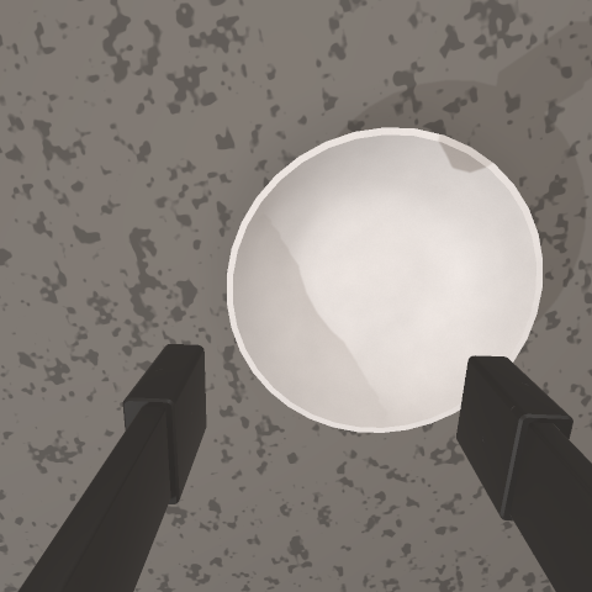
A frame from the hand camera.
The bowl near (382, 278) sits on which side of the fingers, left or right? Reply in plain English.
To center on the bowl near (382, 278), the arm must translate right.

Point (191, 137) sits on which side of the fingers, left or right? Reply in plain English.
To center on point (191, 137), the arm must translate left.

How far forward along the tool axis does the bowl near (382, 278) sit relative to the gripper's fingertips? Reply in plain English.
The axial distance from the jaws to the bowl near (382, 278) is 5.3 inches.

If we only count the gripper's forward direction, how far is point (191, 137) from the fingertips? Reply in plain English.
Counting only the direction the gripper points, point (191, 137) is ahead of the jaw tips by 5.4 inches.

